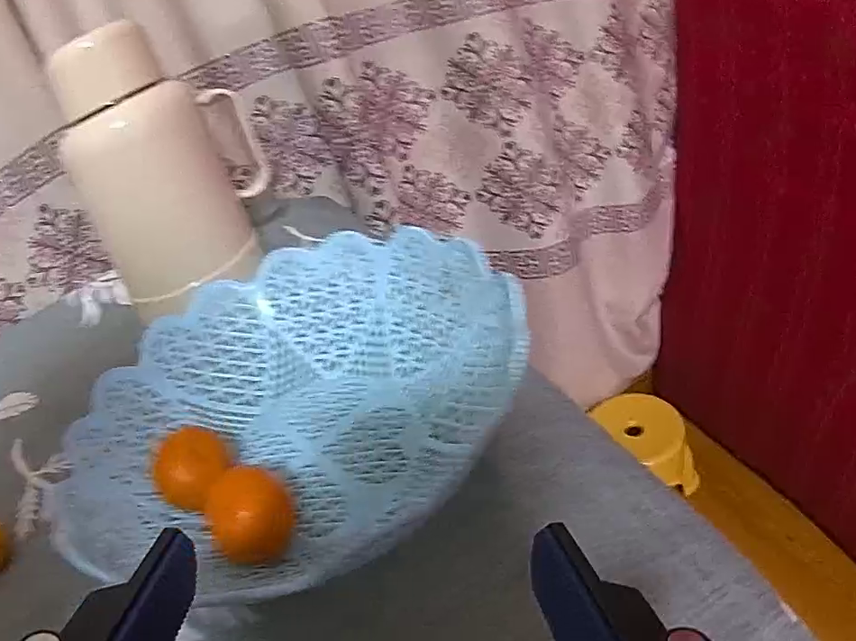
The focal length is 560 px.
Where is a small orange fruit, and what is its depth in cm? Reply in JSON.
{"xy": [250, 506], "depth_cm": 19.6}
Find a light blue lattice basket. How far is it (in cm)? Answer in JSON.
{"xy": [366, 367], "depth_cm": 28.8}
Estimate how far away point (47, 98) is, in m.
0.489
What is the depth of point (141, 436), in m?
0.272
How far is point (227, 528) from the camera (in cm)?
19.3
